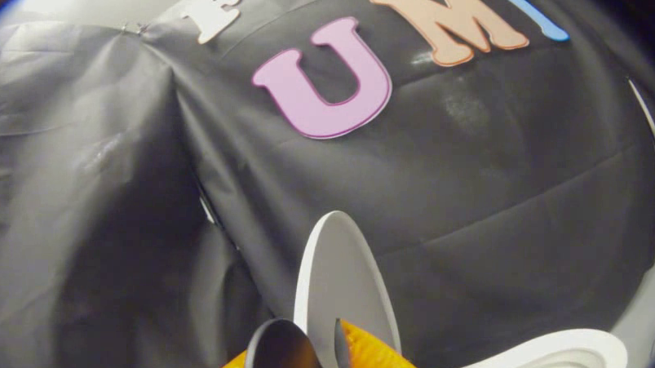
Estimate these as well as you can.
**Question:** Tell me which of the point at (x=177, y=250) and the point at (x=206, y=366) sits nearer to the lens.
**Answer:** the point at (x=206, y=366)

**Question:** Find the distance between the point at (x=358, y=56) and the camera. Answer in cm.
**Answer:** around 59.7 cm

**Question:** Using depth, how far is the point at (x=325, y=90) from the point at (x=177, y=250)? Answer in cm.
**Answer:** around 53.0 cm

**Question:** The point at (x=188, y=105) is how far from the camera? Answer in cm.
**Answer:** around 67.3 cm

